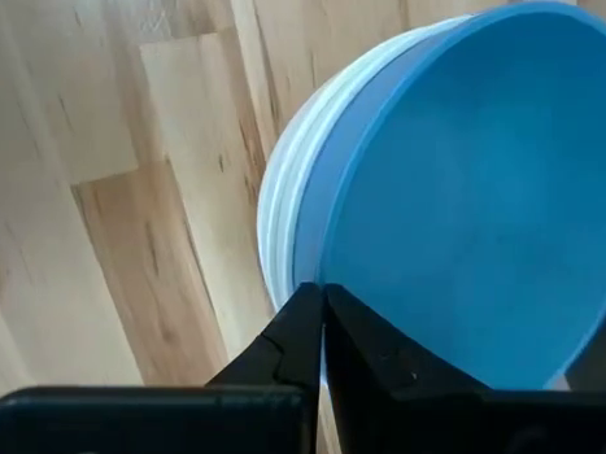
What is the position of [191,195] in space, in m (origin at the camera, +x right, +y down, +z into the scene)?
(-0.052, -0.015, 0.193)

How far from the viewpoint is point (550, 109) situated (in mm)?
148

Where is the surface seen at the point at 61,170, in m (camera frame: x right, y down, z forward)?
(-0.099, -0.023, 0.169)

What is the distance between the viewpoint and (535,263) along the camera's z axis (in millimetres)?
171

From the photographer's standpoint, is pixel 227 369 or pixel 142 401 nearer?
pixel 142 401

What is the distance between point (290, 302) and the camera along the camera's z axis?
0.092 meters

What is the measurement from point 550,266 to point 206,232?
14.9 centimetres

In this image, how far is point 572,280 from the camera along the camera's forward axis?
16.6cm

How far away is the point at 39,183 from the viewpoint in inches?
6.58

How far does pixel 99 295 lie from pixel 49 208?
44mm

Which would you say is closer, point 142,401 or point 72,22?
point 142,401

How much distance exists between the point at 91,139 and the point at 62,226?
0.127ft

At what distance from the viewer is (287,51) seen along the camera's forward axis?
0.648 ft

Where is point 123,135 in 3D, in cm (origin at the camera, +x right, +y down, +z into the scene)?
(-7.6, -3.9, 17.6)

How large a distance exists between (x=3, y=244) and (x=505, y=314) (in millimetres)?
206

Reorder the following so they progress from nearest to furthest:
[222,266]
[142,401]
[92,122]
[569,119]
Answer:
1. [142,401]
2. [569,119]
3. [92,122]
4. [222,266]

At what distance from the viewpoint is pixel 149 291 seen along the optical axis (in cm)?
19.5

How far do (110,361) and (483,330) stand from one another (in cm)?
16.6

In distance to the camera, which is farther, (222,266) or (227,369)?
(222,266)

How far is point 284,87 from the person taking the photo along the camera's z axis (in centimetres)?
20.1

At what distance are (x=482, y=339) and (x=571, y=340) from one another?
0.105ft

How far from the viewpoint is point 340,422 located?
0.287 ft

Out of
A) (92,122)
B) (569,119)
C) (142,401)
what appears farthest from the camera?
(92,122)
